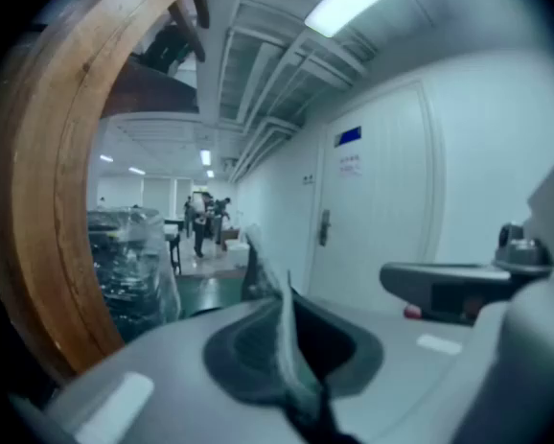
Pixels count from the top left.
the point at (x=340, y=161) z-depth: 111.2cm.
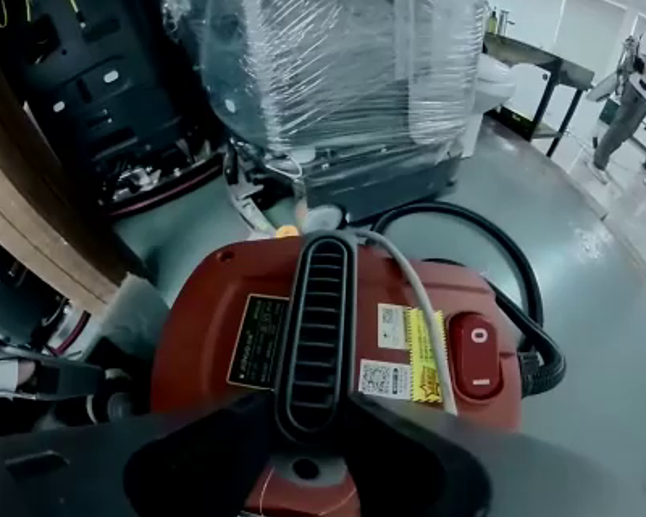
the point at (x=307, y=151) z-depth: 51.4cm.
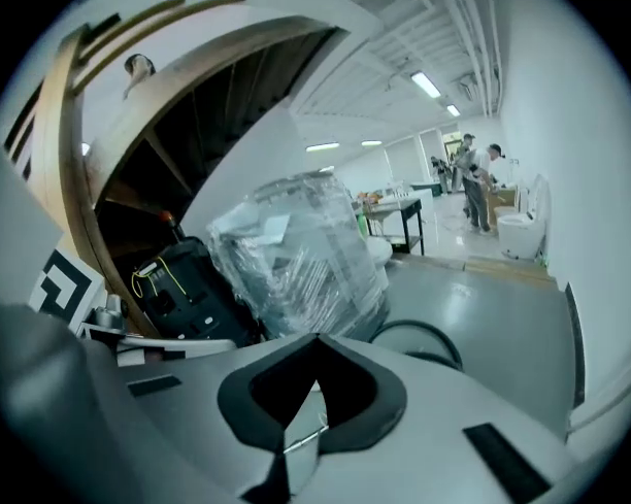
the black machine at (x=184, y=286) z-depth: 73.5cm.
